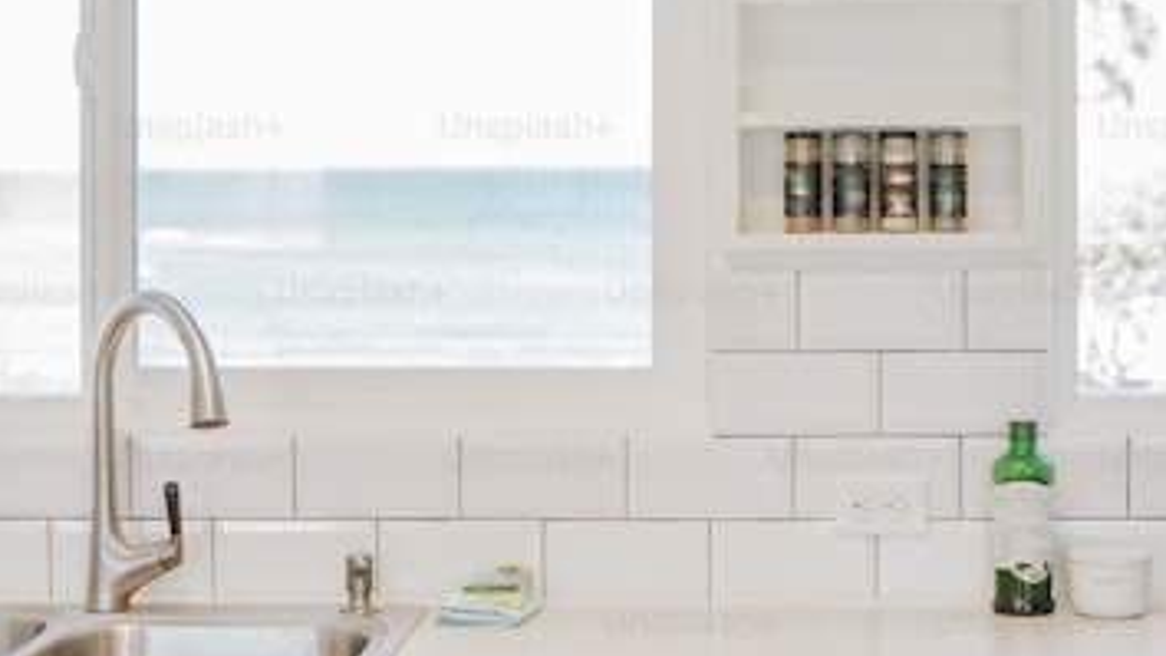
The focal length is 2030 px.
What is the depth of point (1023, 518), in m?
2.852
